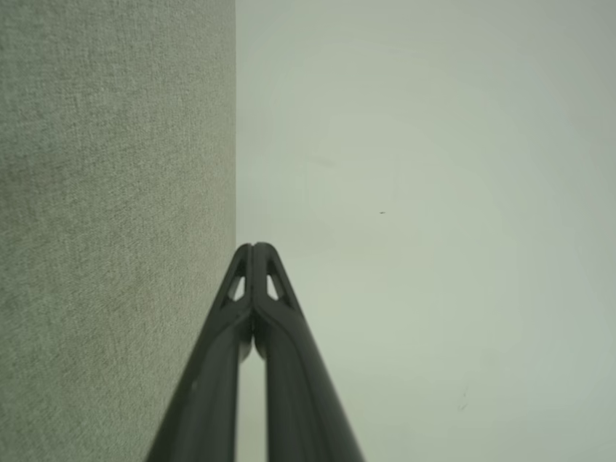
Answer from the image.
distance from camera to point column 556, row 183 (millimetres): 518
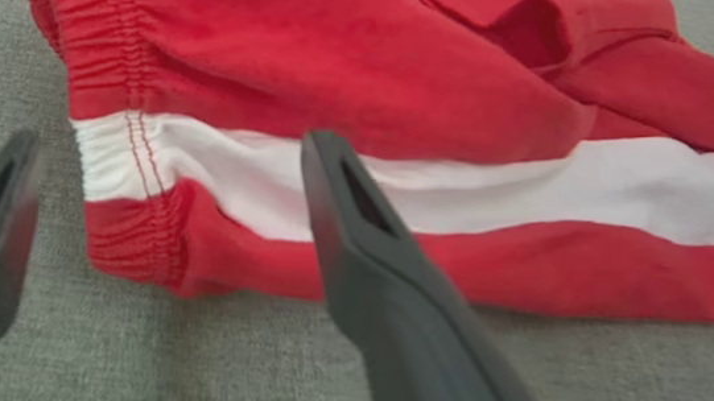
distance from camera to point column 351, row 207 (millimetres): 92
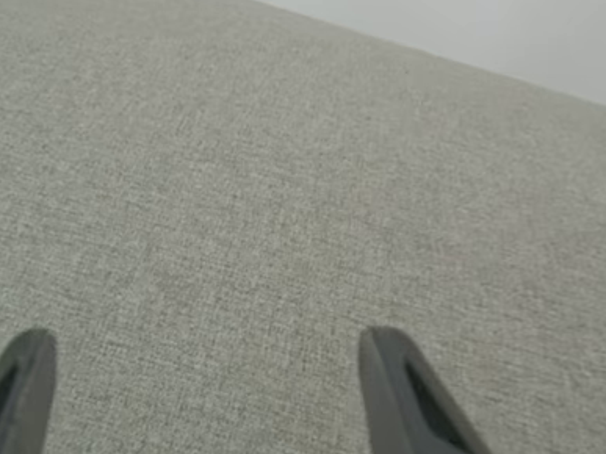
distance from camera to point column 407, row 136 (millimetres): 320
